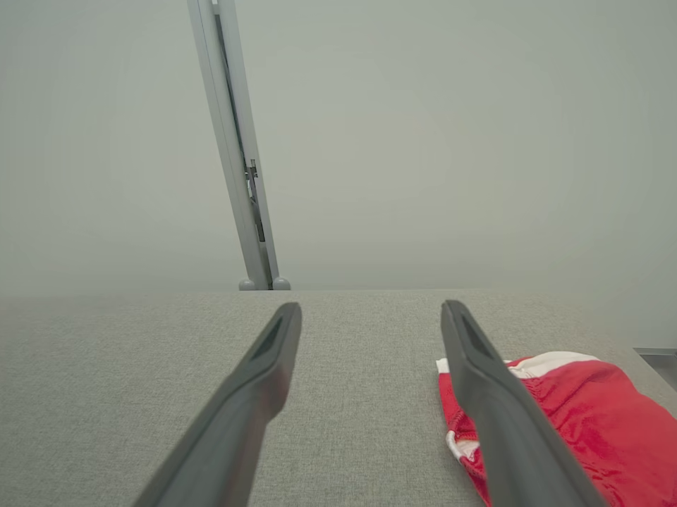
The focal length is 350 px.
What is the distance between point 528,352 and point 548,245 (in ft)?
1.432

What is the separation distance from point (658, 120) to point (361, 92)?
523mm

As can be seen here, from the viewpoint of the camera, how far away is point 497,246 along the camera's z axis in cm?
70.7

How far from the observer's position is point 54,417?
0.296 m

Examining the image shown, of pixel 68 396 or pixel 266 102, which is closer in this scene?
pixel 68 396

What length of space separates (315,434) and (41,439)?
0.722ft

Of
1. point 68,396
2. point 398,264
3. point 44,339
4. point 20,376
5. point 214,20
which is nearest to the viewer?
point 68,396

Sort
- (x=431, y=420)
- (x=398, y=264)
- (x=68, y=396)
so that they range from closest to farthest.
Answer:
(x=431, y=420) → (x=68, y=396) → (x=398, y=264)

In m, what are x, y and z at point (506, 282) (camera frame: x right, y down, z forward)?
(0.368, 0.062, 0.736)

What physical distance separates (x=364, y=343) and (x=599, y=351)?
0.256 meters

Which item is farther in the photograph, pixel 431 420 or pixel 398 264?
pixel 398 264

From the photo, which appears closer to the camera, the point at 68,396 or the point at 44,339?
the point at 68,396

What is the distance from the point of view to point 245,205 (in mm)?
759

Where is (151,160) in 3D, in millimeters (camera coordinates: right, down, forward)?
(-371, -185, 736)

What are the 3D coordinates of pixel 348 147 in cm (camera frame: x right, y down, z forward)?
(1.9, -20.1, 68.1)

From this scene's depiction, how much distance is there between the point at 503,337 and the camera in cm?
36.6

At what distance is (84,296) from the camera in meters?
0.534

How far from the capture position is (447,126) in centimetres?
63.5

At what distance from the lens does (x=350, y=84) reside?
0.636 m

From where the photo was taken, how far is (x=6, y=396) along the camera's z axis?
325 millimetres

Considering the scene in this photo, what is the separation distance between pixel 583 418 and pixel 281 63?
2.194 feet

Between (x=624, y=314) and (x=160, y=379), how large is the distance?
0.897m

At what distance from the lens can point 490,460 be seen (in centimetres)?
6.5
